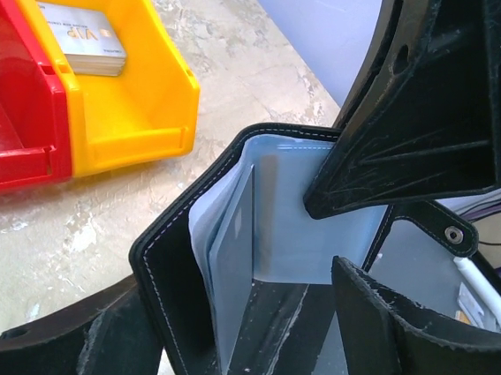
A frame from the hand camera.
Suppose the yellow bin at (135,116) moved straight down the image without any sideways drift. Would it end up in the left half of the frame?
yes
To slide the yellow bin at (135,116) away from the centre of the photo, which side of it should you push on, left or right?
right
